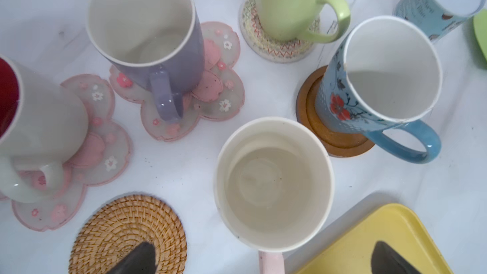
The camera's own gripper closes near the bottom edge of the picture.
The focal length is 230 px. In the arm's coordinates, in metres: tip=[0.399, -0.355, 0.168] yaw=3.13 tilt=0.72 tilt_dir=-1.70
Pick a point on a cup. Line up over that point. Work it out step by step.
Cup: pixel (274, 173)
Going straight down, the gripper lands at: (253, 234)
Gap right in the picture ≈ 0.030 m
Gap up in the picture ≈ 0.042 m
Picture right, in the arm's axes = (cos(yaw), sin(yaw)) = (cos(3.13), sin(3.13)) = (-1.000, 0.012)
Picture up, in the arm's axes = (-sin(yaw), cos(yaw)) = (-0.012, -1.000)
Move = gap right × picture right + gap up × picture up = 0.030 × (-1.000, 0.012) + 0.042 × (-0.012, -1.000) = (-0.031, -0.042) m
New position = tip + move = (0.399, -0.355) + (-0.031, -0.042) = (0.368, -0.397) m
Length of the move = √((-0.031)² + (-0.042)²) = 0.052 m
Lined up before moving (within 0.02 m)? 0.052 ≥ 0.02, so no
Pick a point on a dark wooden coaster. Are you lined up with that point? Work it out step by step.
Dark wooden coaster: pixel (343, 145)
Going straight down, the gripper lands at: (253, 234)
Gap right in the picture ≈ 0.112 m
Gap up in the picture ≈ 0.072 m
Picture right, in the arm's axes = (cos(yaw), sin(yaw)) = (cos(3.13), sin(3.13)) = (-1.000, 0.012)
Picture up, in the arm's axes = (-sin(yaw), cos(yaw)) = (-0.012, -1.000)
Move = gap right × picture right + gap up × picture up = 0.112 × (-1.000, 0.012) + 0.072 × (-0.012, -1.000) = (-0.113, -0.071) m
New position = tip + move = (0.399, -0.355) + (-0.113, -0.071) = (0.286, -0.426) m
Length of the move = √((-0.113)² + (-0.071)²) = 0.133 m
Lined up (within 0.02 m)? 0.133 ≥ 0.02, so no
